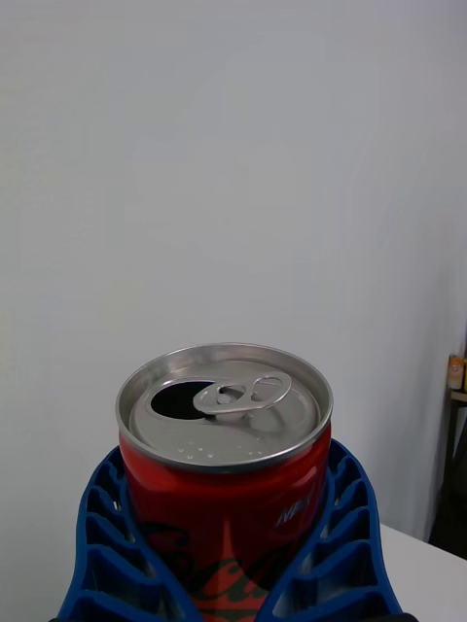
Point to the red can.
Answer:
(226,466)

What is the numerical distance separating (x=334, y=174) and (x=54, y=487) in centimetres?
43.5

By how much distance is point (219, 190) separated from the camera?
0.989 feet

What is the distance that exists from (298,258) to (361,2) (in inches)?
13.97

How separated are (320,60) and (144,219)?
0.313m

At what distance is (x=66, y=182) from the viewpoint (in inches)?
7.91

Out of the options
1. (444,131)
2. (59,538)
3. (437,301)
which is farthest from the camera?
(437,301)

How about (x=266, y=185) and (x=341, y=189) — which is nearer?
(x=266, y=185)

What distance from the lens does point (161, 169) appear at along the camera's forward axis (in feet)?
0.829

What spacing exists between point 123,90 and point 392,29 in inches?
22.36

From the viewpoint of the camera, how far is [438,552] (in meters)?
0.584

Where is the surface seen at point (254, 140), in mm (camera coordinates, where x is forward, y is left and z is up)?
(332, -19, 151)

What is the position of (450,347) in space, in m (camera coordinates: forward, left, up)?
(1.493, -0.859, -0.135)

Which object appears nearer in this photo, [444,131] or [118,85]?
[118,85]

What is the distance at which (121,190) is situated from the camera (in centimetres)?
22.9

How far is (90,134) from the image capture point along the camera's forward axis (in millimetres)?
209

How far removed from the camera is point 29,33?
17.9cm

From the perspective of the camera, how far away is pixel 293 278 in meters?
0.411
